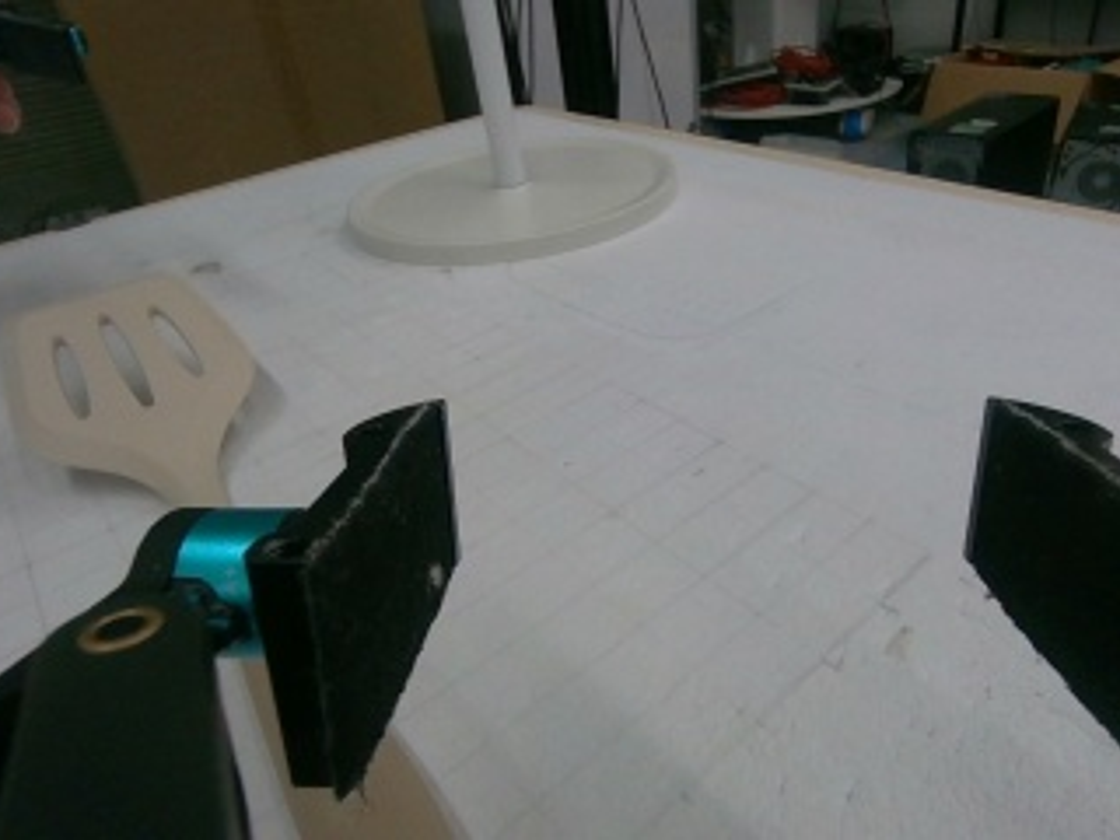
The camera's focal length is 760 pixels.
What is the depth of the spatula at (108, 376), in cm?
28.7
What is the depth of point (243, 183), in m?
0.596
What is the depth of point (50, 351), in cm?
28.3
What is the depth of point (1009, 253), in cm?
35.8
